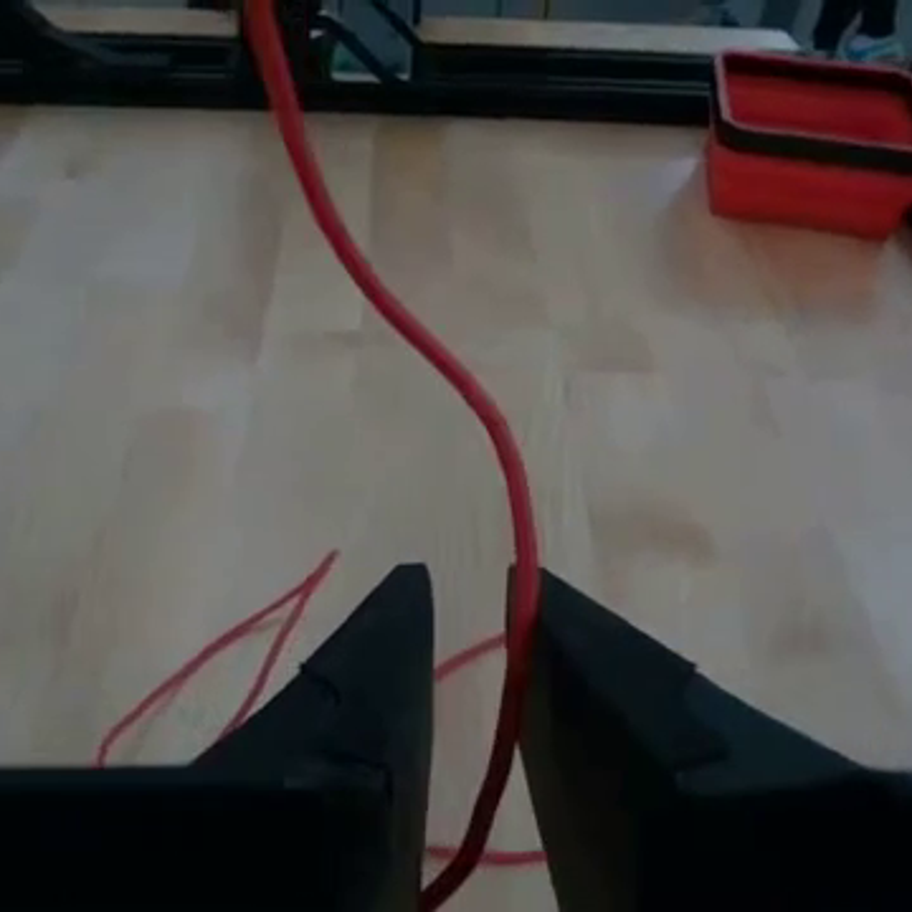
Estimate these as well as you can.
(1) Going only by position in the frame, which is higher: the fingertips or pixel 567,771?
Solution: The fingertips.
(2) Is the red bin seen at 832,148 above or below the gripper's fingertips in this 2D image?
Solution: Above.
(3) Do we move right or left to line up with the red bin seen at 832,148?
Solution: Right.
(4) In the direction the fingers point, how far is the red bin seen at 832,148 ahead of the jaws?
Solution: 13.1 in.
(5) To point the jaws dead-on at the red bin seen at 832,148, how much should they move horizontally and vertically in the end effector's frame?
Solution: Right by 8.0 in, then up by 2.3 in.
